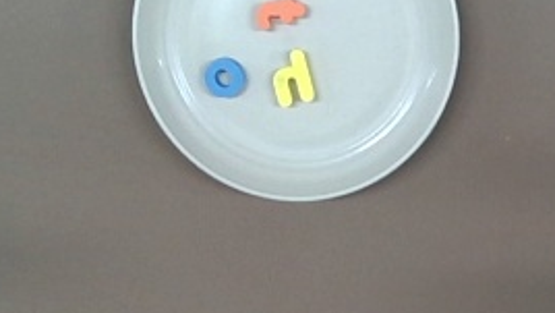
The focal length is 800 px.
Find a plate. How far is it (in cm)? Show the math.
Pixel: (297, 38)
Edges: (133, 36), (458, 36)
Size in the image = 458 - 133 = 325 px
Physical size ≈ 19.8 cm
Depth = focal length * physical size / size in the image = 800 * 19.8 / 325 = 48.7 cm
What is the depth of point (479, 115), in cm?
52.0
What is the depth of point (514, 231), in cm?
54.0
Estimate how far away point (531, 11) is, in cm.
50.2
